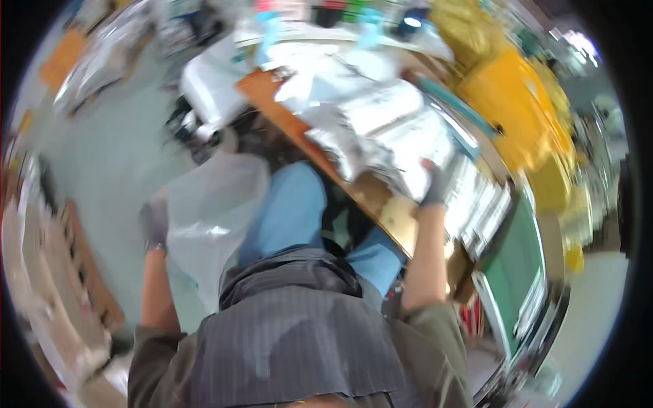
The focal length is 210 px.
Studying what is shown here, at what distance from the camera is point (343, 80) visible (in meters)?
0.48

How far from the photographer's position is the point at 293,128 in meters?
0.50

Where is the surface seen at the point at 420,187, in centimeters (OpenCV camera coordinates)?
(20.6, -3.7, 37.5)

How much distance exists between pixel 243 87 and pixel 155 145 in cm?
89.8

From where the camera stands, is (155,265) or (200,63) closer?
(155,265)

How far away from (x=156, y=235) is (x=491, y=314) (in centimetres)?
93.1

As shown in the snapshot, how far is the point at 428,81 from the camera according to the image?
1.586 feet

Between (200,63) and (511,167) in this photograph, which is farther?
(200,63)

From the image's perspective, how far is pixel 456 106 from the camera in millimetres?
428

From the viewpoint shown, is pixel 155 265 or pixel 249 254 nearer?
pixel 155 265

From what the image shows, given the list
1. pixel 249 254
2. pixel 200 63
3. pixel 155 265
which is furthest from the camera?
pixel 200 63

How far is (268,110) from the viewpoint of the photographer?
1.664ft

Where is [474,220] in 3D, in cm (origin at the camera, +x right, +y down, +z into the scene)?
(48.0, 4.3, 49.4)

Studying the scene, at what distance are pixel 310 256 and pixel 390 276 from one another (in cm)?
23.9

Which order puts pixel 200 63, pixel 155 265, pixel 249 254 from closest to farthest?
pixel 155 265 < pixel 249 254 < pixel 200 63

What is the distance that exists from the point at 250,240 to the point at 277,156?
658 mm

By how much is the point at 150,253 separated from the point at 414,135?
56.8 cm

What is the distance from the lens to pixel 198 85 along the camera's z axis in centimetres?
67.6

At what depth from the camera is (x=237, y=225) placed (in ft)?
1.78

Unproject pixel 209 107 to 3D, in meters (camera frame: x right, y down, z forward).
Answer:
(-0.421, -0.389, 0.677)

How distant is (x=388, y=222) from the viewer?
0.50 m

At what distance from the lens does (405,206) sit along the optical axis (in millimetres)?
516

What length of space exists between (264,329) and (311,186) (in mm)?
367
